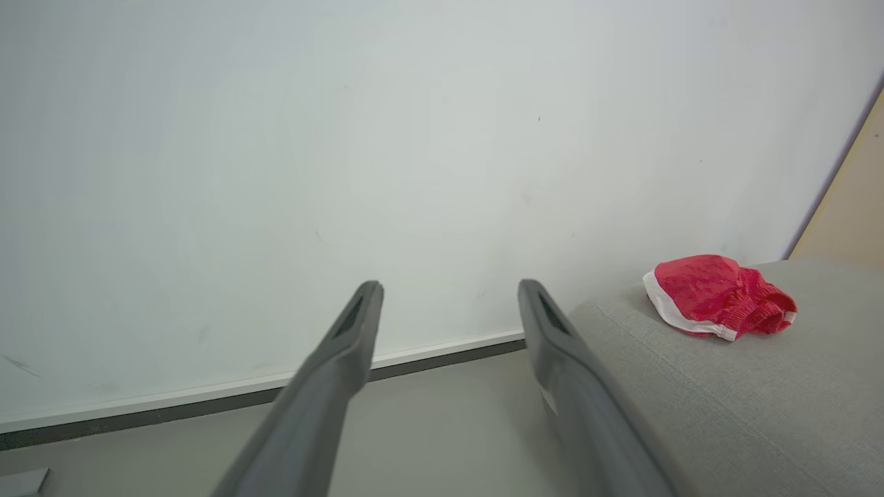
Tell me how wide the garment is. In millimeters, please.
Around 112 mm, I'd say.
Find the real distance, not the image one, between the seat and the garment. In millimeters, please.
Around 143 mm.
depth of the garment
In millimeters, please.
Roughly 462 mm.
